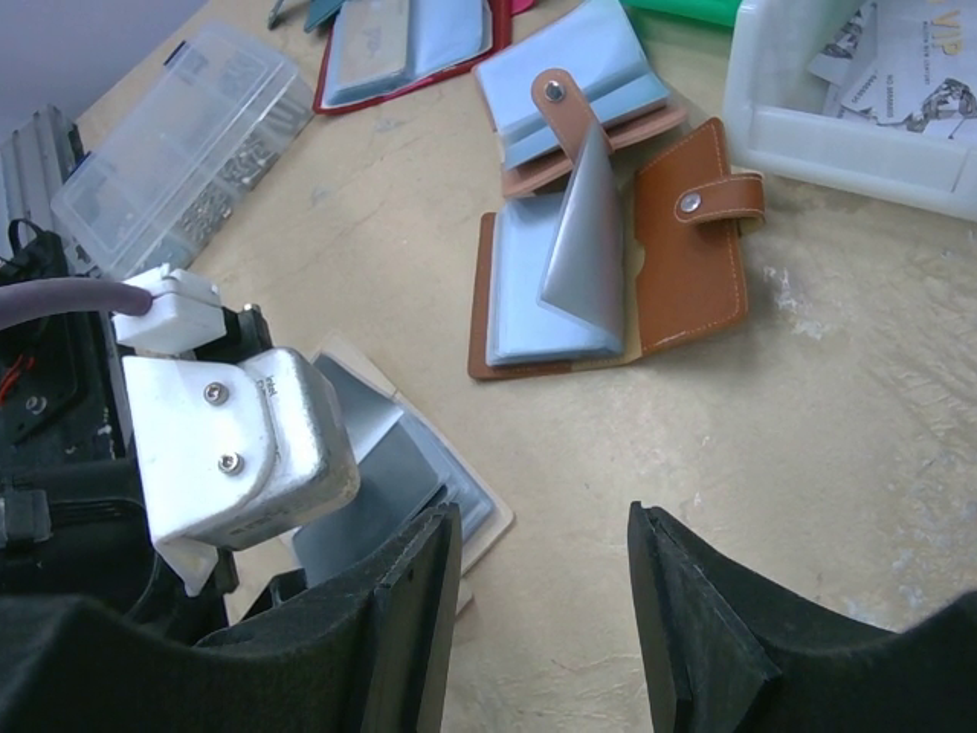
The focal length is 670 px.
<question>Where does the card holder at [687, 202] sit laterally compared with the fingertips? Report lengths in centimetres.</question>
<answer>About 6.5 centimetres right.</answer>
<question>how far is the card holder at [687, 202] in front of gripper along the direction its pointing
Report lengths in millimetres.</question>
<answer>About 185 millimetres along the axis.</answer>
